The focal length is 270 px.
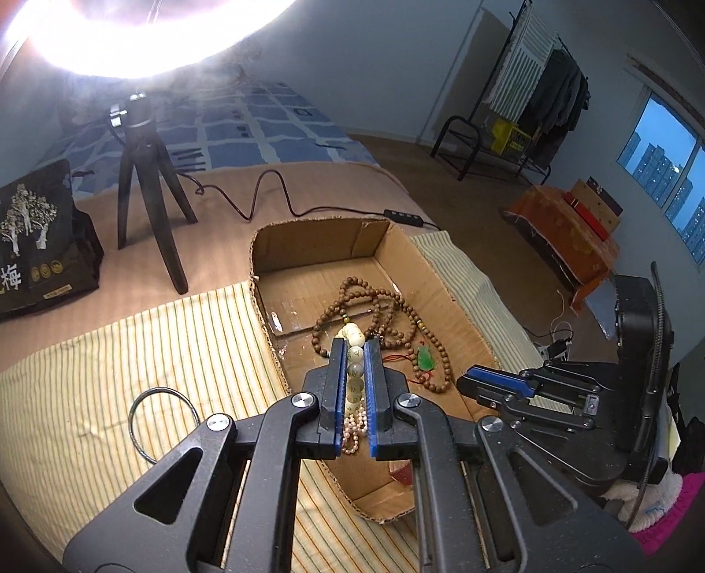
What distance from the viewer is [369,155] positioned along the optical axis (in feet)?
2.055

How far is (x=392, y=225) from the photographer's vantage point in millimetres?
308

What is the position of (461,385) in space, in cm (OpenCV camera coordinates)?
(8.4, 8.4, 18.9)

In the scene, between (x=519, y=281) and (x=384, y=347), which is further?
(x=519, y=281)

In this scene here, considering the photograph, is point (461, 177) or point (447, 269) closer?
point (447, 269)

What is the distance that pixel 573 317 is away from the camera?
1.043 meters

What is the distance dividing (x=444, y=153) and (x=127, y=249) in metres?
2.175

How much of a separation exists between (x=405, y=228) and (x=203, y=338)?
1.096 feet

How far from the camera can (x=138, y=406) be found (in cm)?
15.5

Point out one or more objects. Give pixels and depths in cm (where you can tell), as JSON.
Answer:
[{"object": "striped cloth", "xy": [110, 375]}, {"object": "ring light tripod", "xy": [150, 194]}, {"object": "cream bead bracelet", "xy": [355, 366]}, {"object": "black snack bag", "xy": [40, 238]}, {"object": "cardboard box", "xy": [418, 283], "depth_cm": 29.1}, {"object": "dark bangle", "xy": [164, 423]}]

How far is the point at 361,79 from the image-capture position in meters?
1.322

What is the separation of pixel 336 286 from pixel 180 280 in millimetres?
171

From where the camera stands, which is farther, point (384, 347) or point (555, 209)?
point (555, 209)

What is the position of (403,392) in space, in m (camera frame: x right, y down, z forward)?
(0.017, 0.038, 0.083)

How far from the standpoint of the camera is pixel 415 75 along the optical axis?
140.6 cm

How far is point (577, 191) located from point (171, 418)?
2035 mm

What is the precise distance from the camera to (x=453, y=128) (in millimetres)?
1723

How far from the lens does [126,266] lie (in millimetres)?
235
